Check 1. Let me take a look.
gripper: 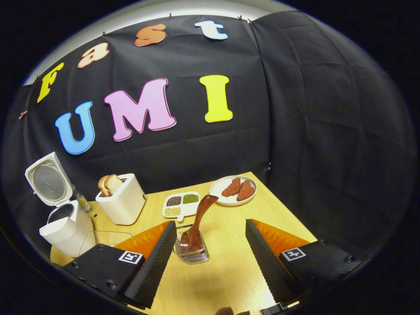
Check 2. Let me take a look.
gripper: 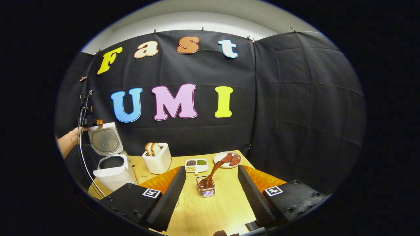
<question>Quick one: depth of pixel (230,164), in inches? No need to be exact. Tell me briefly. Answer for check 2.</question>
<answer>Around 25 inches.</answer>
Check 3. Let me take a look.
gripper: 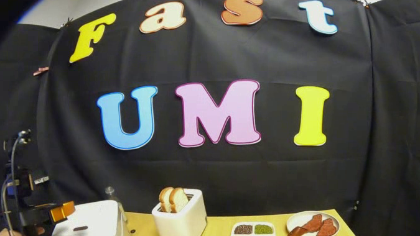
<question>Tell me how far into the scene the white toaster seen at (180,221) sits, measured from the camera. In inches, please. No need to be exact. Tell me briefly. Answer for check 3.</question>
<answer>Maybe 21 inches.</answer>
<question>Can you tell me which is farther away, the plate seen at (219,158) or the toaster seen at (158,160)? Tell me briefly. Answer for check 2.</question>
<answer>The plate.</answer>
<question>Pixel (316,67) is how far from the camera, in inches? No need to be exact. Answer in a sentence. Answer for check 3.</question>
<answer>It's roughly 33 inches from the lens.</answer>
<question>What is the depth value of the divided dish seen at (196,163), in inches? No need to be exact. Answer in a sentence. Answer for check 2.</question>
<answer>The depth is 26 inches.</answer>
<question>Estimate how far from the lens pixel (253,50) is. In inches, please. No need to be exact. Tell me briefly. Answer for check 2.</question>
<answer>Roughly 36 inches.</answer>
